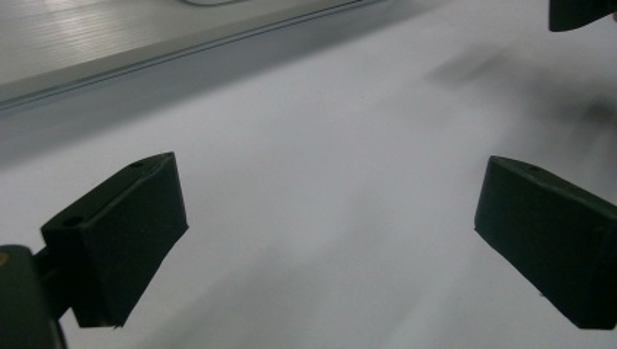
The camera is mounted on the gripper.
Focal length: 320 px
depth of the spot at pixel (488, 71)
No need to be exact. approximately 11 inches
What distance separates the spot at pixel (182, 332) from the spot at pixel (488, 71)? No need to be exact. approximately 12 inches
How far off is the spot at pixel (373, 249) from the spot at pixel (133, 57)? No need to be exact. approximately 7 inches
In terms of distance from the camera, does the spot at pixel (72, 135) exceed the spot at pixel (182, 332)? yes
Under 3 inches from the camera, the spot at pixel (373, 249)? no
Of the two, the spot at pixel (271, 128) and the spot at pixel (424, 22), which one is farther back? the spot at pixel (424, 22)
